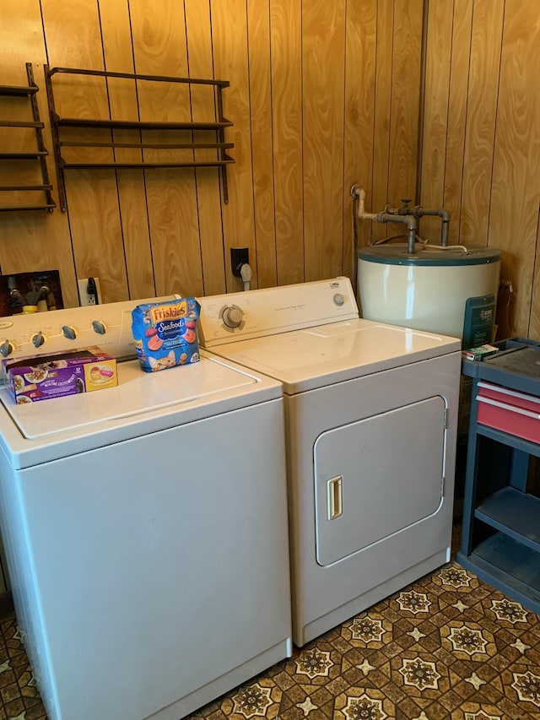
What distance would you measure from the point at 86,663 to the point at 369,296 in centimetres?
156

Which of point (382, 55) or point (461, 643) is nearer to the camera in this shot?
point (461, 643)

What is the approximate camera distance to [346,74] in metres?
2.39

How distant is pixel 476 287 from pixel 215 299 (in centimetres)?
96

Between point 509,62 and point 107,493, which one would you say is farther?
point 509,62

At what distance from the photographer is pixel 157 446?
4.24 ft

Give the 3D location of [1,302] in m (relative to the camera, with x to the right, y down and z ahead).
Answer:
(-0.85, -0.18, 1.77)

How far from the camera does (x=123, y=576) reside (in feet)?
4.26

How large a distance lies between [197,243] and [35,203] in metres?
0.59

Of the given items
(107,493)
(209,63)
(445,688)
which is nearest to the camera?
(107,493)

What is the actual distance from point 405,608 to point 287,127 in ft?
6.16

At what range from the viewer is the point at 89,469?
1210 mm

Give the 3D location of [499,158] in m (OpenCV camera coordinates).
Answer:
(0.95, -0.83, 2.30)

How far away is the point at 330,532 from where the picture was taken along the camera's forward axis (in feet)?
5.55

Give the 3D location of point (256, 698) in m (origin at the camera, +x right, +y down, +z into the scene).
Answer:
(-0.04, 0.96, 1.59)

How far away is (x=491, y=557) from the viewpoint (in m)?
2.07

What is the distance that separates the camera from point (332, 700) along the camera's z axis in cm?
157

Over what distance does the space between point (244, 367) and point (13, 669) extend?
118cm

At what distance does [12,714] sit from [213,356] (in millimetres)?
1167

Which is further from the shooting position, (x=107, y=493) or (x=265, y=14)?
(x=265, y=14)

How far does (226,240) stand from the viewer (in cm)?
223

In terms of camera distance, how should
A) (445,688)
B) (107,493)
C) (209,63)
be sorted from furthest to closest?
1. (209,63)
2. (445,688)
3. (107,493)

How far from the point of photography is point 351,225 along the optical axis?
101 inches
